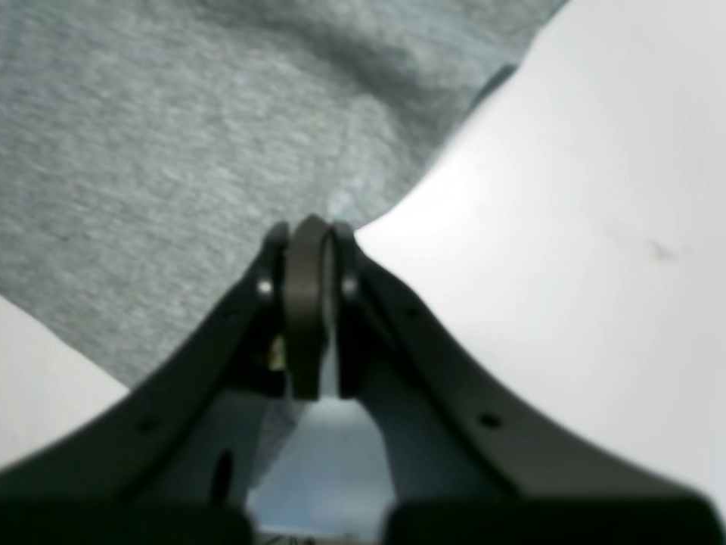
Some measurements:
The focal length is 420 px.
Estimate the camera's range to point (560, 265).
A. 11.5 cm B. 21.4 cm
A
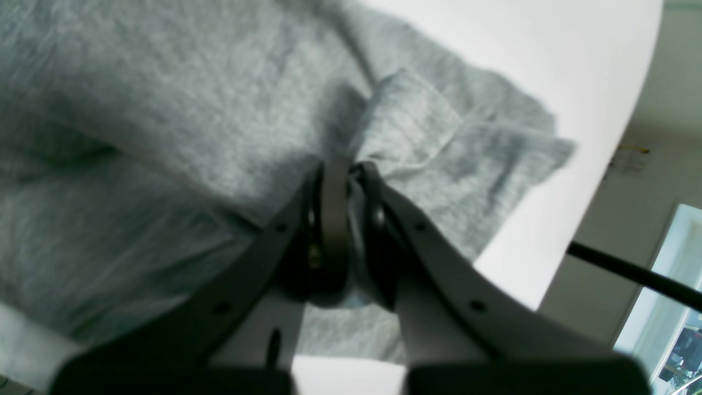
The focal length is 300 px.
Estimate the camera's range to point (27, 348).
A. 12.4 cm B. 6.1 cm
A
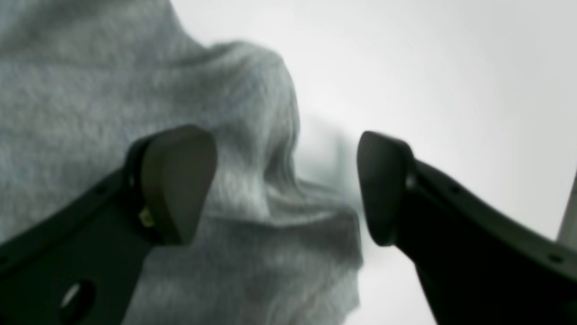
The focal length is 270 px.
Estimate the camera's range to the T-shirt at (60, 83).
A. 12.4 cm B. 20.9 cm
A
